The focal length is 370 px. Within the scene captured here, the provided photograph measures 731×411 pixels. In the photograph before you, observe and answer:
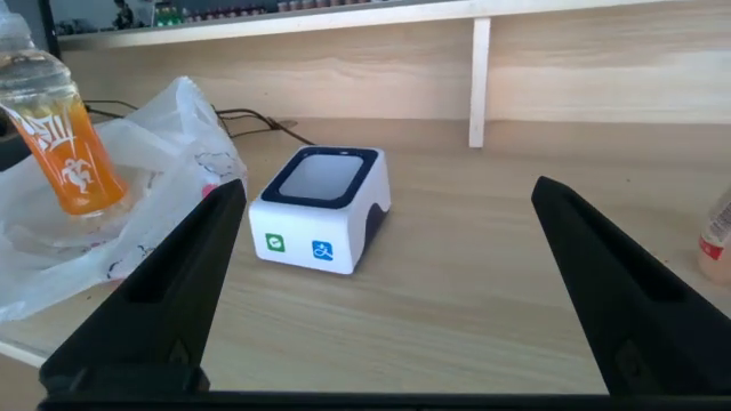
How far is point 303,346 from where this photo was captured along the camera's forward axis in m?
0.25

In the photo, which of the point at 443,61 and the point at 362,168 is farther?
the point at 443,61

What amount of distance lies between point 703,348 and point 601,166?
40.4 centimetres

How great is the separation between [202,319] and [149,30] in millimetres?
643

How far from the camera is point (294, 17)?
0.47 meters

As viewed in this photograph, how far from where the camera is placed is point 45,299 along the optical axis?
0.872ft

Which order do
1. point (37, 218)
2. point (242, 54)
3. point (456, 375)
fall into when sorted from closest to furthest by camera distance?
point (456, 375)
point (37, 218)
point (242, 54)

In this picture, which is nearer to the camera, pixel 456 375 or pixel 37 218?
pixel 456 375

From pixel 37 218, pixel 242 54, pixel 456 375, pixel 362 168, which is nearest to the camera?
pixel 456 375

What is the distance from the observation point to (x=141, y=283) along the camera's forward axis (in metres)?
0.08

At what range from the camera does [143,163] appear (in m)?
0.49

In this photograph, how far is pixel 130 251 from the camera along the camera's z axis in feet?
1.04

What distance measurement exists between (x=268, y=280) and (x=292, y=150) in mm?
272

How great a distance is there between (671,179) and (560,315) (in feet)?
0.77

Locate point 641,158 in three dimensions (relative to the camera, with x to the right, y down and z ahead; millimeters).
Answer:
(309, -51, 415)

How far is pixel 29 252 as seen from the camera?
369mm

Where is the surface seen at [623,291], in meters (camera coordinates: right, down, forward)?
(0.055, 0.019, 0.078)

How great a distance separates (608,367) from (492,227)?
261 millimetres

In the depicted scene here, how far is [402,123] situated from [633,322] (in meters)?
0.53

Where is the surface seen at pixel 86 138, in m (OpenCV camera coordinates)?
(-0.295, -0.069, 0.390)

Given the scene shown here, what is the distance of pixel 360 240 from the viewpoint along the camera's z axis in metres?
0.31

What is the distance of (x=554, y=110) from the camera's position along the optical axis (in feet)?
1.69

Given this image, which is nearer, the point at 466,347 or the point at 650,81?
the point at 466,347
